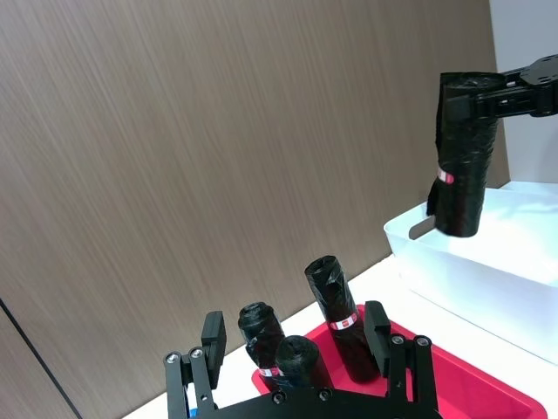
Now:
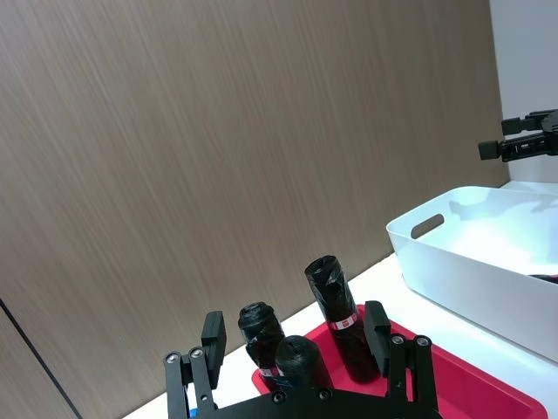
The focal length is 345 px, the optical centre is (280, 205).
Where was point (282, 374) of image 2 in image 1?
[282, 374]
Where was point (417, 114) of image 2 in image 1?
[417, 115]
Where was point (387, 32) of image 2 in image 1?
[387, 33]
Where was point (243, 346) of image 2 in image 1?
[243, 347]
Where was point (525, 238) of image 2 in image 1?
[524, 239]
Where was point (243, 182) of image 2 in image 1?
[243, 182]
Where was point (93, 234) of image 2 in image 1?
[93, 234]
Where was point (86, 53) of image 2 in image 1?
[86, 53]
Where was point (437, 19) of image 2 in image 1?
[437, 20]
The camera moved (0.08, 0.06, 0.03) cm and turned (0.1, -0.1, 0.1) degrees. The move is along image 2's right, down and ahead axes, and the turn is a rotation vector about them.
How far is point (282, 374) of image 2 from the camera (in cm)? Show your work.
Match in image 1: (282, 374)
Lens distortion: small
Without the rotation = (282, 374) rotated by (-0.1, 0.1, -0.1) degrees = (283, 375)
Shift in x = 283 - 282 = 1 px, too small to triangulate
Depth: about 27.8 cm
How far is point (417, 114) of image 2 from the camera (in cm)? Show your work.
Match in image 1: (417, 115)
Lens distortion: small
Without the rotation = (417, 115) rotated by (-0.1, 0.1, -0.1) degrees = (417, 115)
Shift in y = 115 - 114 = 1 px, too small to triangulate
Depth: about 69.3 cm
